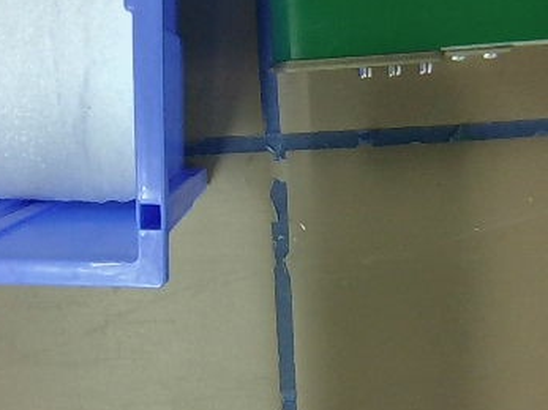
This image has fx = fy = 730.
Work out how far the spot at pixel (x=354, y=166) is from the camera's viewpoint. (Unit: inches) Roughly is fine. Leave out the unit. 17
For this image, determine the depth of the spot at pixel (x=427, y=319). (Unit: inches) Roughly is fine. Leave out the unit. 17
Which would the camera see as farther away: the spot at pixel (x=460, y=376) or the spot at pixel (x=161, y=5)? spot at pixel (x=460, y=376)
The spot at pixel (x=68, y=264) and the spot at pixel (x=247, y=131): which of them is farther from the lens? spot at pixel (x=247, y=131)
